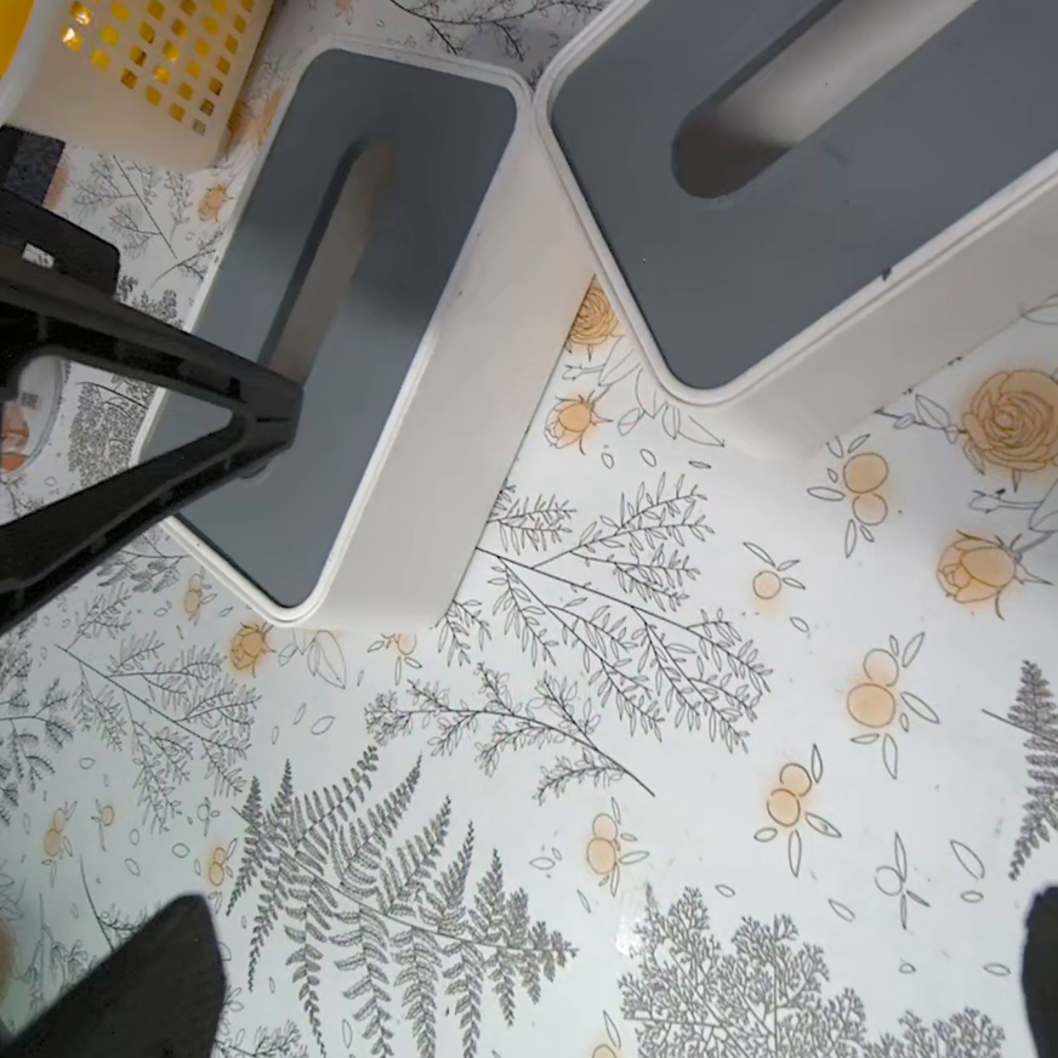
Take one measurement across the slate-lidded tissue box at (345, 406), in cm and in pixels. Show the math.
Physical size ≈ 18.0 cm
Edge pixels: (261, 614), (485, 66)
Size in the image = √((485 - 261)² + (614 - 66)²) = 592 px
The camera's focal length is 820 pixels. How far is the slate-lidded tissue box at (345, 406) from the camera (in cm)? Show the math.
Depth = focal length × physical size / size in the image = 820 × 18.0 / 592 = 24.9 cm
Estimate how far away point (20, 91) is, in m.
0.325
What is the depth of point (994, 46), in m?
0.185
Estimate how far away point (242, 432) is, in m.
0.175
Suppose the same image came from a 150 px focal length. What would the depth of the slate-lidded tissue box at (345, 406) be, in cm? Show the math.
Depth = focal length × physical size / size in the image = 150 × 18.0 / 592 = 4.6 cm
